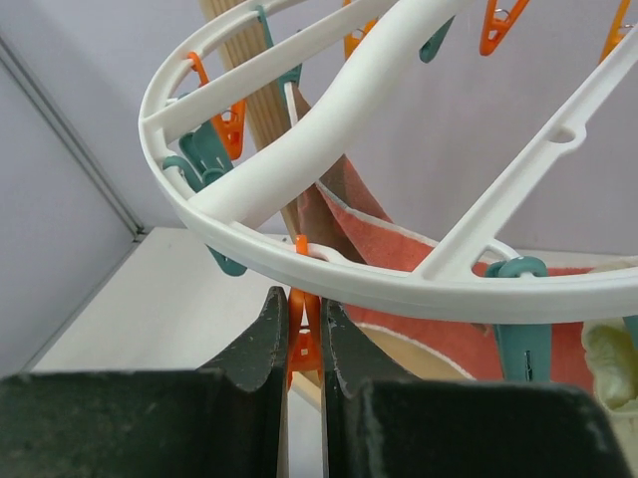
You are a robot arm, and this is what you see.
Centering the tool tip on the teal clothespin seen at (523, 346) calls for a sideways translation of 6.4 cm to the right.
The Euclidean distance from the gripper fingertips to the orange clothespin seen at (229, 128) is 13.6 cm.
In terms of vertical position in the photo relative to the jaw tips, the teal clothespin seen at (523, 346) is further down.
